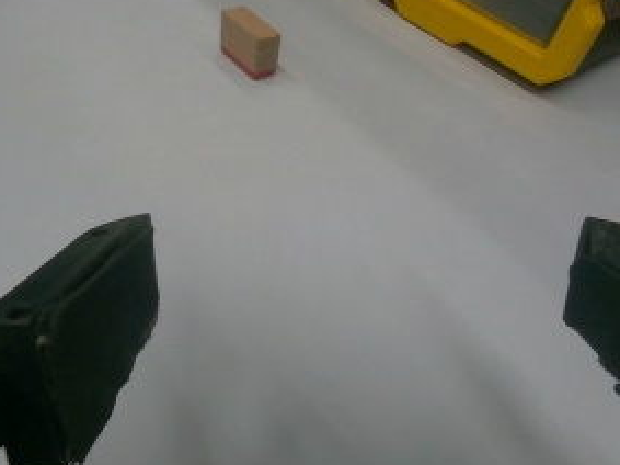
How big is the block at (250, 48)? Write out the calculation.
Actual size ≈ 3.5 cm
Opposite edges: (250, 9), (250, 75)
Size in pixels = 75 − 9 = 66 px
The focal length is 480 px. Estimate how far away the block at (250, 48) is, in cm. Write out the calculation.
Depth = focal length × actual size ÷ size in pixels = 480 × 3.5 ÷ 66 = 25.5 cm
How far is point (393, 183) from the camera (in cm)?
21.8
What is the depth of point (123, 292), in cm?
7.8
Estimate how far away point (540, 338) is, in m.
0.171
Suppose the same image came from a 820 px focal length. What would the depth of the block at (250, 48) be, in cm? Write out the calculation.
Depth = focal length × actual size ÷ size in pixels = 820 × 3.5 ÷ 66 = 43.5 cm
